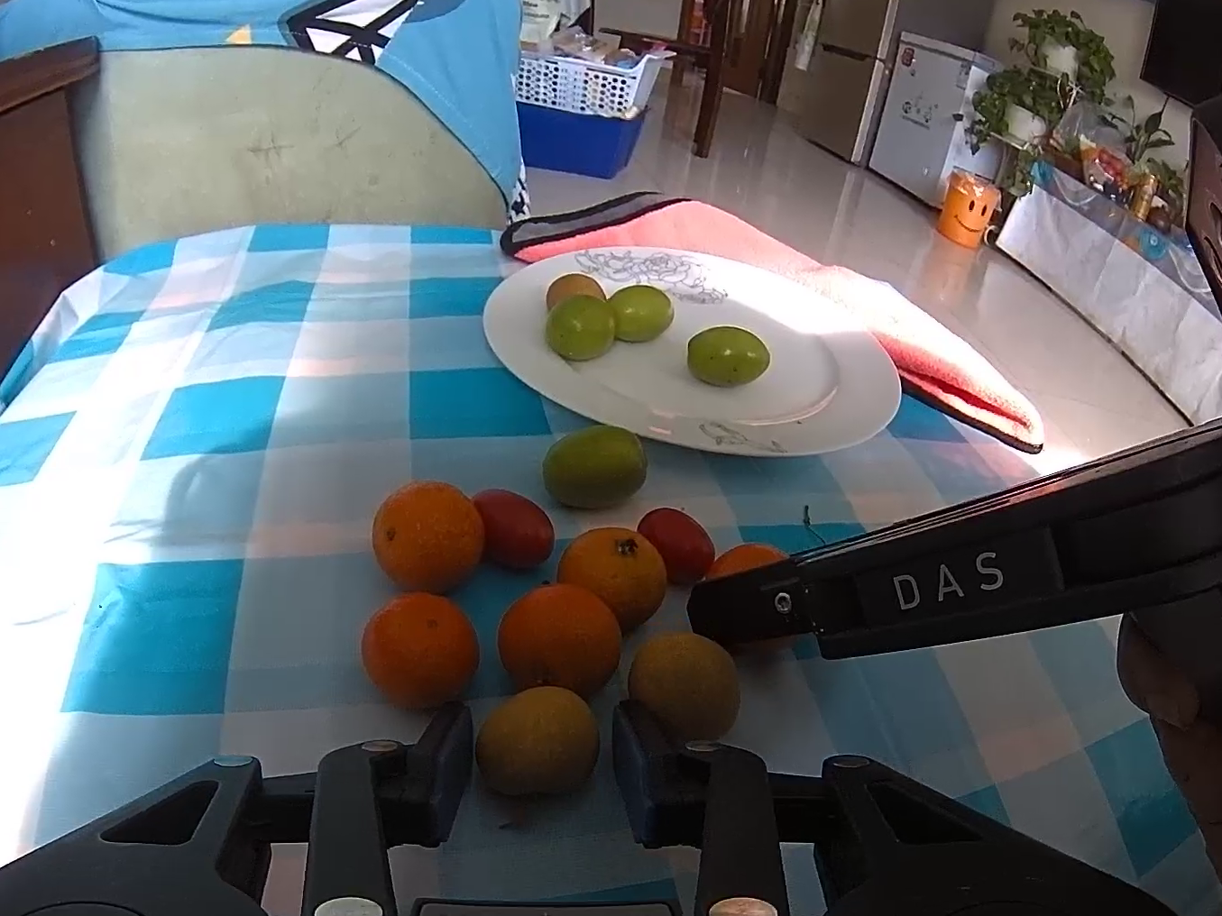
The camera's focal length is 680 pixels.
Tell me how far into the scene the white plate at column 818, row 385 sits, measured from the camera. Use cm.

30 centimeters

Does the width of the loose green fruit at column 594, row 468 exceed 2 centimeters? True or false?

True

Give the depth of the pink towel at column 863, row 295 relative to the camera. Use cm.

34 centimeters

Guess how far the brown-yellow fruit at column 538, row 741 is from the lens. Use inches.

6 inches

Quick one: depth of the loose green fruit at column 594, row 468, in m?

0.22 meters

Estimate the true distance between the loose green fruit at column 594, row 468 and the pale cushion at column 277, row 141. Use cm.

35 centimeters

